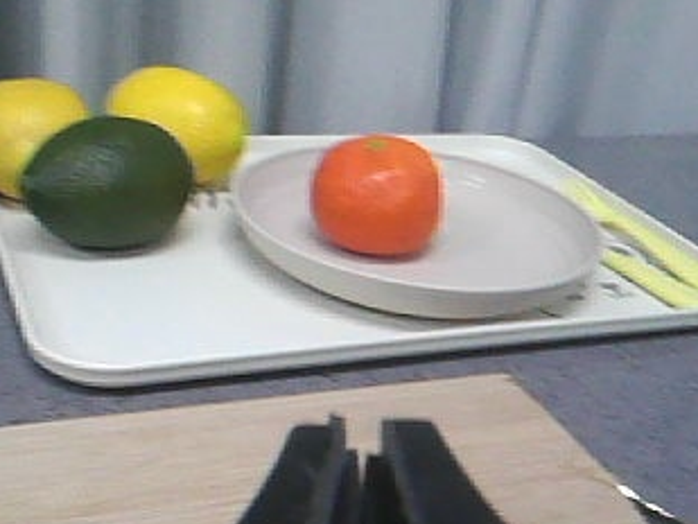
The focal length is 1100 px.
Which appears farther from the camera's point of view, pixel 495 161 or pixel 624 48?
pixel 624 48

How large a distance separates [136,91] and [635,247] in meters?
0.301

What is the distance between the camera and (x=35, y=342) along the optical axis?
1.464 feet

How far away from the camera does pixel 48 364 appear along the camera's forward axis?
17.33 inches

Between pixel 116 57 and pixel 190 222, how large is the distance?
169mm

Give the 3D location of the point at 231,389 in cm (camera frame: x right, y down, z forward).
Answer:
(-4.9, 5.3, 46.0)

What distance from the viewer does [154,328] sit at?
1.613ft

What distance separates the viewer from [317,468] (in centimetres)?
11.0

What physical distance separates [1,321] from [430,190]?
0.217 m

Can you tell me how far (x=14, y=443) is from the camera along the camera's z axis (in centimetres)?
38.1

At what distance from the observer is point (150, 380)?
0.446m

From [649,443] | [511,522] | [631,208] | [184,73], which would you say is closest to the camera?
[511,522]

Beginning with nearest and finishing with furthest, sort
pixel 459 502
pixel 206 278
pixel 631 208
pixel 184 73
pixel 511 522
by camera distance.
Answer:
pixel 459 502
pixel 511 522
pixel 206 278
pixel 184 73
pixel 631 208

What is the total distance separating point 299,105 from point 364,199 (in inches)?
9.81

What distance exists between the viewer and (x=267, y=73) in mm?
752

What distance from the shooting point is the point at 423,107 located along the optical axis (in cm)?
79.1

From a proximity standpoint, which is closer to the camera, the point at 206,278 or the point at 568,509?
the point at 568,509

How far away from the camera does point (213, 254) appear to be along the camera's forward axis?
570 millimetres

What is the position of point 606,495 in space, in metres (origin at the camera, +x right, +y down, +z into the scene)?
(0.091, 0.083, 0.395)

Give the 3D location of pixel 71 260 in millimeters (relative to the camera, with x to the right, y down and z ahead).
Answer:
(-135, -1, 542)

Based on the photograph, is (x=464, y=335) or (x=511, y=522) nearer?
(x=511, y=522)

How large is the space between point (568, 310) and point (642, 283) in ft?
0.197

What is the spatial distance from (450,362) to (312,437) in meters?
0.390
